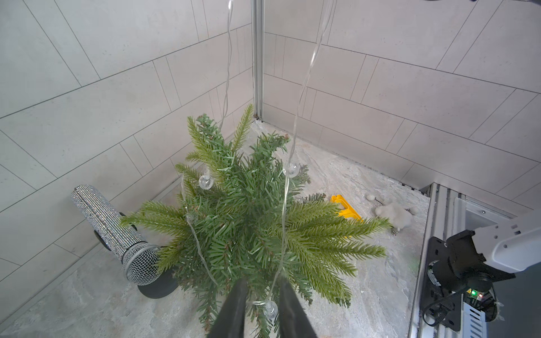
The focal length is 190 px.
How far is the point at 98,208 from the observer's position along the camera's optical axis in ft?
1.011

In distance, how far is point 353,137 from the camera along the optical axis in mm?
713

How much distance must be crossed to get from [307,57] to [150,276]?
0.703 metres

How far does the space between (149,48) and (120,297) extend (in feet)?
1.769

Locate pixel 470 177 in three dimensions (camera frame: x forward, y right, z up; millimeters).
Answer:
(571, 625, -1)

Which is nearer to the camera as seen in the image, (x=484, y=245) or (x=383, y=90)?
(x=484, y=245)

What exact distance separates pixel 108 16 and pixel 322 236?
52.6 centimetres

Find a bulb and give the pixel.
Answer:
(270, 309)

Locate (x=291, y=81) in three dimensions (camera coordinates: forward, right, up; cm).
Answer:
(72.7, 10.6, 34.3)

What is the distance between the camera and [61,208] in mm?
428

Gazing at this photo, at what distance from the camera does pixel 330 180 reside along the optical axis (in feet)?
2.109

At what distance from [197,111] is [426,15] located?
639mm

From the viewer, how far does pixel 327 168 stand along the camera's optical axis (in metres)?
0.677

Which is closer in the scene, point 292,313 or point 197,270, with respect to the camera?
point 292,313

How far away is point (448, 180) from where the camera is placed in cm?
61.0

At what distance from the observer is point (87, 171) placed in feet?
1.446

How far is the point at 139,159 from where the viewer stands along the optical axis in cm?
53.2

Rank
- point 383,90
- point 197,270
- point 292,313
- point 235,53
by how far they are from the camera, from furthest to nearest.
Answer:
point 235,53 > point 383,90 > point 197,270 > point 292,313
